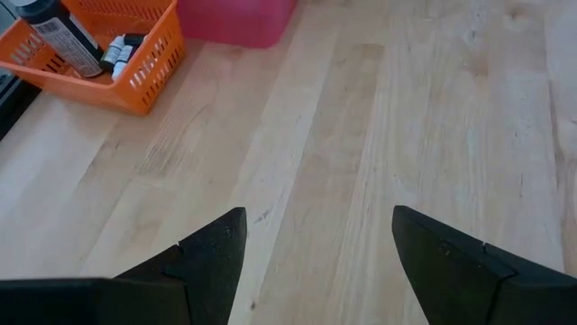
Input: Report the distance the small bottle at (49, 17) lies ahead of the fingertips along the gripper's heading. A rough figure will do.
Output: Around 18 centimetres.
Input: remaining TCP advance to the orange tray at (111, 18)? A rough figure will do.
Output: Around 25 centimetres.
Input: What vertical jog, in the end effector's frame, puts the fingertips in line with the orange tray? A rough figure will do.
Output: Up: 10 centimetres.
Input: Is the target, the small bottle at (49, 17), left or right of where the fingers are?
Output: Left.
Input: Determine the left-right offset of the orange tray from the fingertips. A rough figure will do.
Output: Left: 21 centimetres.
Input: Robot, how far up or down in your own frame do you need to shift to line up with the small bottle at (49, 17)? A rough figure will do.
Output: Up: 9 centimetres.
